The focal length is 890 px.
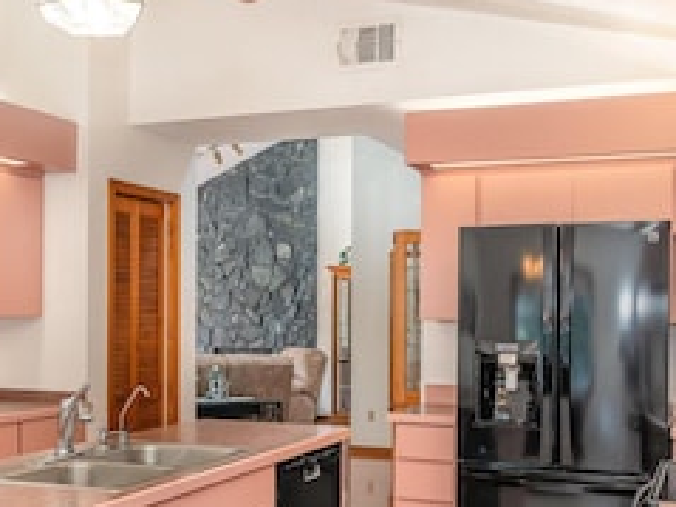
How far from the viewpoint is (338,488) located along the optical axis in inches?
142

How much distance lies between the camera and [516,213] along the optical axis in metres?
4.58

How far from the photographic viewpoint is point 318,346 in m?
12.0

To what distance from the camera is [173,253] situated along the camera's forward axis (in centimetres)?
554

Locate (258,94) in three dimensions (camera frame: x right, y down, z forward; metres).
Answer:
(-0.43, -0.84, 4.82)

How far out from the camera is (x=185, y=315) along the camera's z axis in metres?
5.55

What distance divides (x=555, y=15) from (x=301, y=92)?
1332 millimetres

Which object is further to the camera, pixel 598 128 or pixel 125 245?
pixel 125 245

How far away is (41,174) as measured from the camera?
4.79 meters

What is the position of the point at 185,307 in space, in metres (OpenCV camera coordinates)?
(-0.96, 0.34, 5.56)

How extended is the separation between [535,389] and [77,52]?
2.92 meters

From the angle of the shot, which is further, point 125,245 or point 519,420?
point 125,245

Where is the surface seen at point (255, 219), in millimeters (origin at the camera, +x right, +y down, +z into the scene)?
(-1142, -448, 12361)

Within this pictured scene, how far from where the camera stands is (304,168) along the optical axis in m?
12.4

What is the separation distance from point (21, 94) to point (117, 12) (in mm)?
2236

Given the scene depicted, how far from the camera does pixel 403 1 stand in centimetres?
456

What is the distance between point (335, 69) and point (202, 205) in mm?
7804

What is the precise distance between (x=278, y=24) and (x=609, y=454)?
2734 millimetres

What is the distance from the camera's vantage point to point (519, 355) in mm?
4034

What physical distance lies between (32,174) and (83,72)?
0.60 metres
